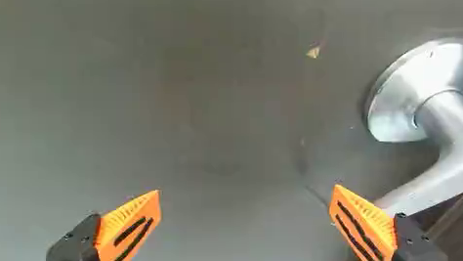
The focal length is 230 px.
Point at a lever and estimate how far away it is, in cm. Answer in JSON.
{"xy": [427, 97], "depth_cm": 16.7}
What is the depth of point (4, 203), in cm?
23.7
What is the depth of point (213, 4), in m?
0.139
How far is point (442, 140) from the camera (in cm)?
15.1
